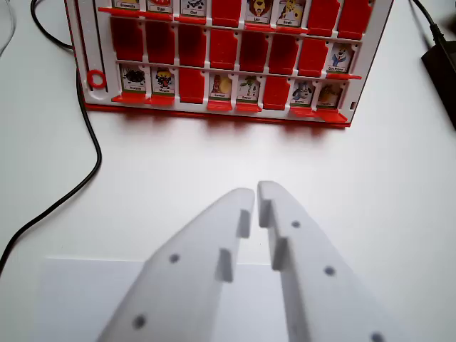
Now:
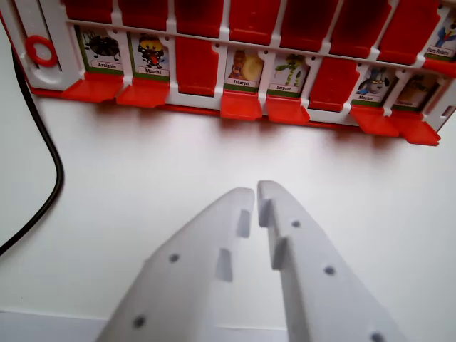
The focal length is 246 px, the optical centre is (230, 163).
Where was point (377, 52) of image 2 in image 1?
[297, 71]
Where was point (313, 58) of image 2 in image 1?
[260, 77]
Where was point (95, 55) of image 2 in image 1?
[129, 82]
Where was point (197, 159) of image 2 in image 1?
[193, 146]
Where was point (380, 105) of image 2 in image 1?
[309, 106]
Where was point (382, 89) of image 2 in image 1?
[308, 95]
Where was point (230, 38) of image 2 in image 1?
[210, 67]
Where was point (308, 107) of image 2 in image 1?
[263, 108]
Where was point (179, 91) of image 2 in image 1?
[181, 101]
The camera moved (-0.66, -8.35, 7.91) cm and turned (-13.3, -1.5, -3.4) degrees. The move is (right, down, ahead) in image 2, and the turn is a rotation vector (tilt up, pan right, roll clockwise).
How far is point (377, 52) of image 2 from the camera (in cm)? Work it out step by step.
Match in image 1: (297, 71)
Lens distortion: small
Without the rotation = (297, 71) rotated by (13.3, 1.5, 3.4) degrees = (321, 2)
Disparity in x = 321 − 377 = -56 px
Pixels from centre = 321 − 230 = 91 px
Depth = (focal length × move right − pixels from centre × move ahead) / disparity = (246 × (-0.66) − 91 × 7.91) / (-56) = (-162.36 − 719.81) / (-56) = -882.17 / (-56) = 15.8 cm
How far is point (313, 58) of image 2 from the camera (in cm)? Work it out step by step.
Match in image 1: (260, 77)
Lens distortion: small
Without the rotation = (260, 77) rotated by (13.3, 1.5, 3.4) degrees = (278, 8)
Disparity in y = 8 − 58 = -50 px
Pixels from centre = 8 − 163 = -155 px
Depth = (focal length × move down − pixels from centre × move ahead) / disparity = (246 × (-8.35) − (-155) × 7.91) / (-50) = (-2054.1 − (-1226.05)) / (-50) = -828.05 / (-50) = 16.6 cm
